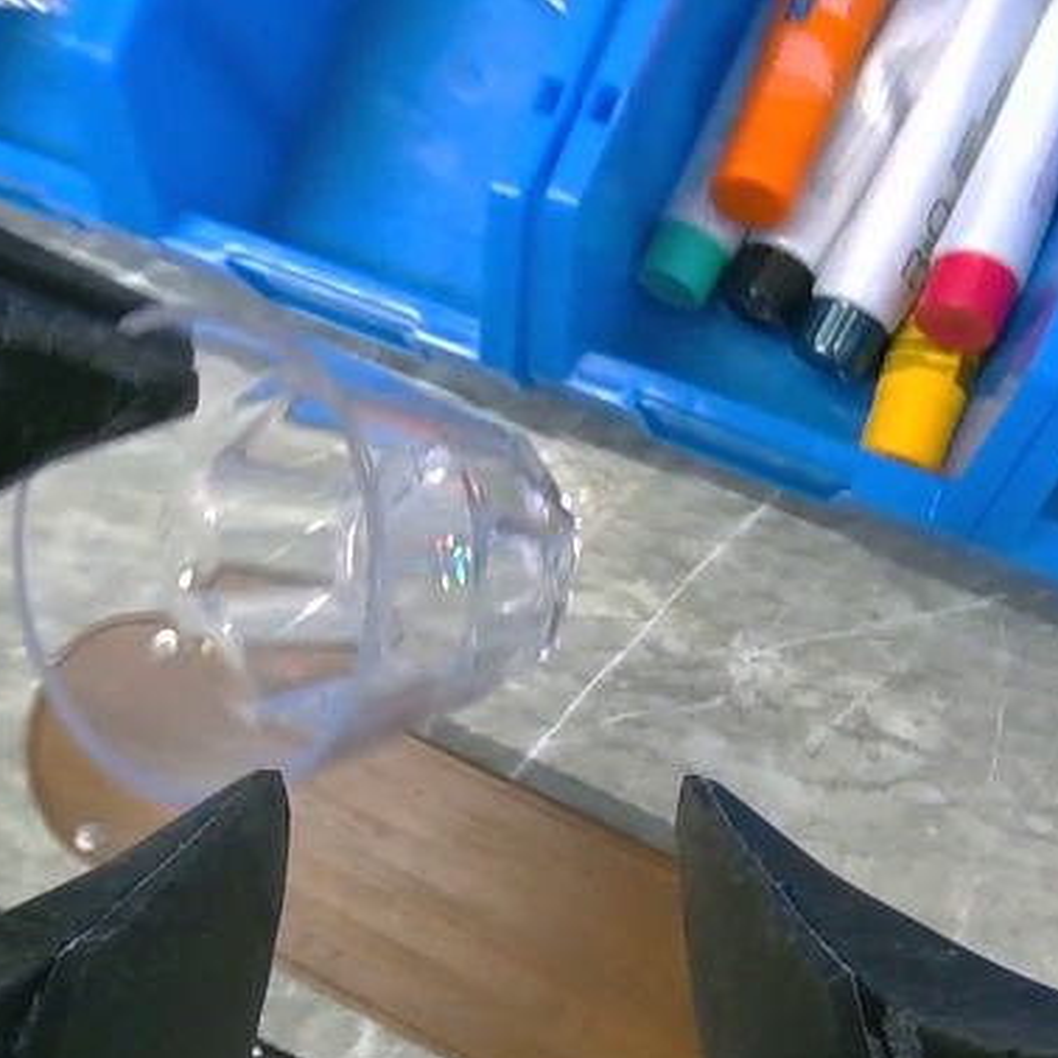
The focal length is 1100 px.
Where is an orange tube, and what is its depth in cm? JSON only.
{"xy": [813, 51], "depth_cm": 35.9}
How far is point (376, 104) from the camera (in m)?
0.437
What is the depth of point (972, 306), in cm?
33.9
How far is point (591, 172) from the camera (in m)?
0.308
